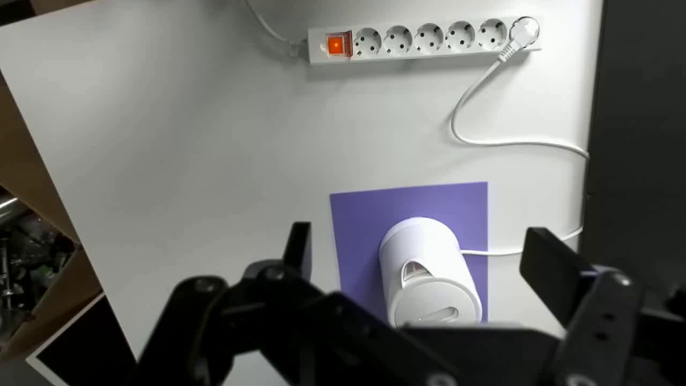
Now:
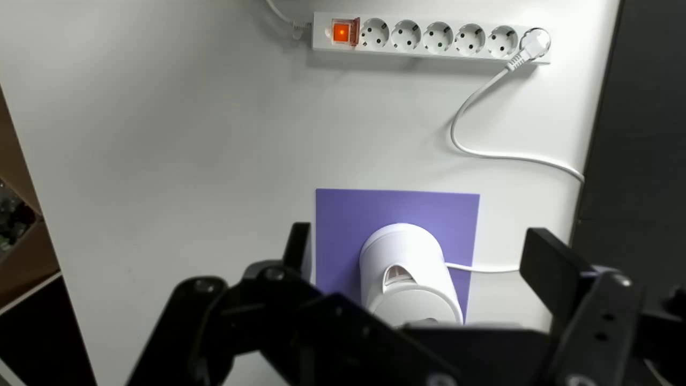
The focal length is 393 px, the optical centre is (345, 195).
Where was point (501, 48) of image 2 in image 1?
[492, 40]
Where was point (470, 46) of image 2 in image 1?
[461, 42]
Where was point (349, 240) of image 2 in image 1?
[366, 239]
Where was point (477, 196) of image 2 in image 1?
[485, 184]
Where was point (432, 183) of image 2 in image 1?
[440, 176]
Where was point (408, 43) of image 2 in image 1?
[401, 46]
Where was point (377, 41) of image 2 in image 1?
[371, 48]
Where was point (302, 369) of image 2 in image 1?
on the gripper
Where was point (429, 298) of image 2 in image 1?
[447, 289]
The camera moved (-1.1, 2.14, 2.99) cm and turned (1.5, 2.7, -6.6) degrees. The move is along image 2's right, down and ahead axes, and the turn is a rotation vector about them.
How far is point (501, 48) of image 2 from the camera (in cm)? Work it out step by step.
Same point in image 1: (492, 40)
Lens distortion: small
Without the rotation = (492, 40) rotated by (-1.5, -2.7, 6.6) degrees = (486, 71)
Parallax in y = 71 - 48 = 23 px
Pixels from centre = 71 - 195 = -124 px
Depth = (focal length * move down - pixels from centre * move ahead) / parallax = (393 * 2.14 - (-124) * 2.99) / 23 = (841.02 - (-370.76)) / 23 = 1211.78 / 23 = 52.7 cm
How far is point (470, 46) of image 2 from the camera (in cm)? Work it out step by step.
Same point in image 1: (461, 42)
Lens distortion: small
Without the rotation = (461, 42) rotated by (-1.5, -2.7, 6.6) degrees = (456, 69)
Parallax in y = 69 - 46 = 23 px
Pixels from centre = 69 - 195 = -126 px
Depth = (focal length * move down - pixels from centre * move ahead) / parallax = (393 * 2.14 - (-126) * 2.99) / 23 = (841.02 - (-376.74)) / 23 = 1217.76 / 23 = 52.9 cm
